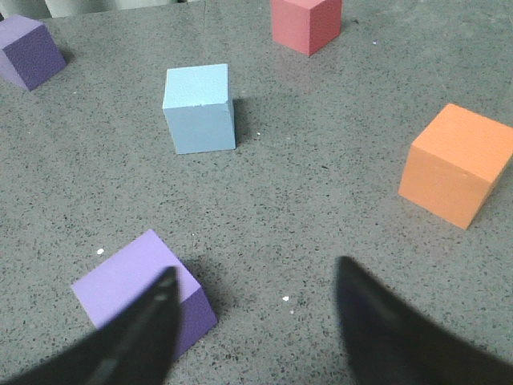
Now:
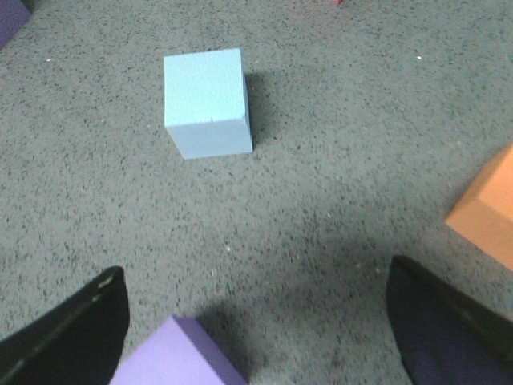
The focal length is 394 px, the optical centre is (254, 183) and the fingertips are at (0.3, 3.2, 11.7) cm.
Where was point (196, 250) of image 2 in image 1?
[180, 218]
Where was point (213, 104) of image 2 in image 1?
[202, 95]
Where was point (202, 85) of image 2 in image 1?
[195, 84]
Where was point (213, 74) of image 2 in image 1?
[204, 78]
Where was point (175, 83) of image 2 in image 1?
[174, 83]
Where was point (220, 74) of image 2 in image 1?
[210, 77]
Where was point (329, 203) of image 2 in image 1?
[299, 182]
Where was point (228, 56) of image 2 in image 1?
[217, 68]
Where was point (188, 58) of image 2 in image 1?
[186, 69]
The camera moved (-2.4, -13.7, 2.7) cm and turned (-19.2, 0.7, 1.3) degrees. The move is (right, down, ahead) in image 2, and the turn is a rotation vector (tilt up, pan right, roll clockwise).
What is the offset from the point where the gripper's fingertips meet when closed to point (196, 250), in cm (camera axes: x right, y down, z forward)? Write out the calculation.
Same point in image 1: (180, 218)
Lens distortion: small
With the camera's turn undone = (180, 218) rotated by (19.2, -0.7, -1.3) degrees = (172, 86)
Disparity in y = 86 - 250 = -164 px
Pixels from centre = 86 - 183 = -97 px
Depth = (focal length * move down - pixels from centre * move ahead) / disparity = (394 * (-13.7) - (-97) * 2.7) / (-164) = (-5397.8 - (-261.9)) / (-164) = -5135.9 / (-164) = 31.3 cm
Right of the camera = (x - centre x) * depth / focal length = (196 - 254) * 31.3 / 394 = -4.6 cm
Down from the camera = (y - centre y) * depth / focal length = (250 - 183) * 31.3 / 394 = 5.3 cm
From the fingertips = (right, down, depth) - fingertips = (-4.6, 5.3, 31.3) - (0.3, 3.2, 11.7) = (-4.9, 2.1, 19.6) cm
Would the fingertips close on that exact spot? no
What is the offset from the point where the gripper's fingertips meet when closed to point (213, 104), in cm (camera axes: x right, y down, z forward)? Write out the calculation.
Same point in image 1: (202, 95)
Lens distortion: small
With the camera's turn undone = (202, 95) rotated by (19.2, -0.7, -1.3) degrees = (185, -60)
Disparity in y = -60 - 104 = -164 px
Pixels from centre = -60 - 183 = -243 px
Depth = (focal length * move down - pixels from centre * move ahead) / disparity = (394 * (-13.7) - (-243) * 2.7) / (-164) = (-5397.8 - (-656.1)) / (-164) = -4741.7 / (-164) = 28.9 cm
Right of the camera = (x - centre x) * depth / focal length = (213 - 254) * 28.9 / 394 = -3.0 cm
Down from the camera = (y - centre y) * depth / focal length = (104 - 183) * 28.9 / 394 = -5.8 cm
From the fingertips = (right, down, depth) - fingertips = (-3.0, -5.8, 28.9) - (0.3, 3.2, 11.7) = (-3.3, -9.0, 17.2) cm
Would the fingertips close on that exact spot? no
